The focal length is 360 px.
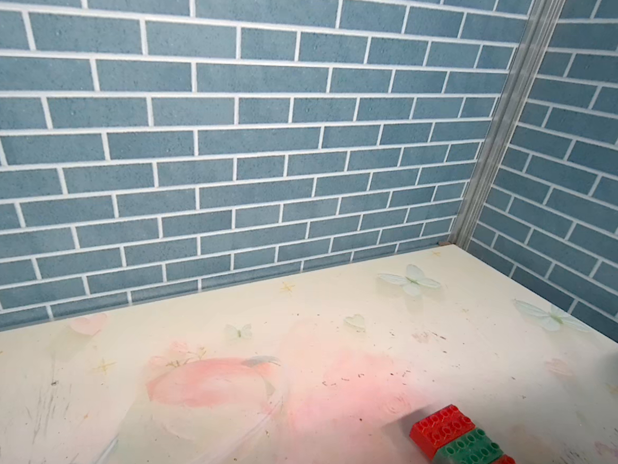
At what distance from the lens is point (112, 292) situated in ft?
1.772

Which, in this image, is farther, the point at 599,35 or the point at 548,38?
the point at 548,38

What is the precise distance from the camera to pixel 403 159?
733 millimetres

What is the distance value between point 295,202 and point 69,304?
40.7 cm

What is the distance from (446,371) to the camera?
1.715ft

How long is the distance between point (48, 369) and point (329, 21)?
0.585 meters

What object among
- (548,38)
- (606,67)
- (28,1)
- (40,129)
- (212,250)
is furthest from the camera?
(548,38)

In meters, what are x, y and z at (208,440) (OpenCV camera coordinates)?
(-0.113, 0.217, 0.367)

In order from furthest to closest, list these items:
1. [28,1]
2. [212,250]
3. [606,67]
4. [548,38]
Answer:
[548,38] > [606,67] > [212,250] > [28,1]

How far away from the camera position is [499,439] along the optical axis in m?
0.441

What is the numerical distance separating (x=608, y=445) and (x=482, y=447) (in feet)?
0.657

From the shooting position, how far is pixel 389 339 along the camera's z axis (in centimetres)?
56.2

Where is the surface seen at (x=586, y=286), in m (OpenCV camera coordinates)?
(0.493, 0.097, 0.719)

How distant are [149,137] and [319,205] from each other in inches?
12.55

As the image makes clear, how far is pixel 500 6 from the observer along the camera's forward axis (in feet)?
2.260

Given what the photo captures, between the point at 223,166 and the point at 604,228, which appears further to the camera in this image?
the point at 604,228

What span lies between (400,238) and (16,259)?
716 mm

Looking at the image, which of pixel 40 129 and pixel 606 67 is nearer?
pixel 40 129

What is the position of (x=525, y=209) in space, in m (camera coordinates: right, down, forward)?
(0.423, -0.037, 0.791)

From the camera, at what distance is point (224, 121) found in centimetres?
52.3

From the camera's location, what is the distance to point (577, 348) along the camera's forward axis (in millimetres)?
624

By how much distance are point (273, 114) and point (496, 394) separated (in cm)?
48.4

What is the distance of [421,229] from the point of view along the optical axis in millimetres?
853
